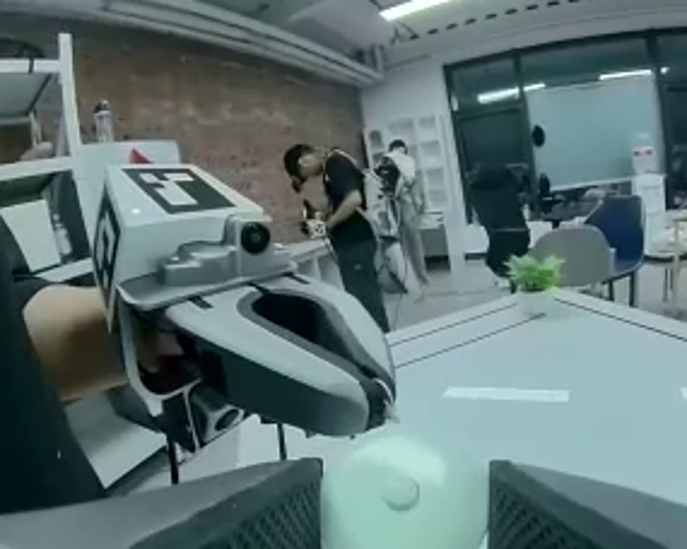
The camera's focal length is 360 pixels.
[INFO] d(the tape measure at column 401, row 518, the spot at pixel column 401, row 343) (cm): 50.5
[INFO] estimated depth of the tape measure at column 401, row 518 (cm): 8.9
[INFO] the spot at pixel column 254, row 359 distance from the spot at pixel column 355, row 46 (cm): 493.8
